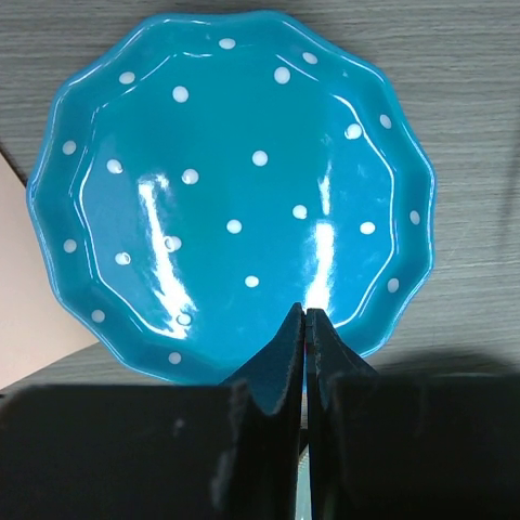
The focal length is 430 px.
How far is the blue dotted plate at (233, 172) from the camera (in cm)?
20.3
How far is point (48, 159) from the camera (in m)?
0.19
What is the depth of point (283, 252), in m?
0.23
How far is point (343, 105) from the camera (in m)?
0.20
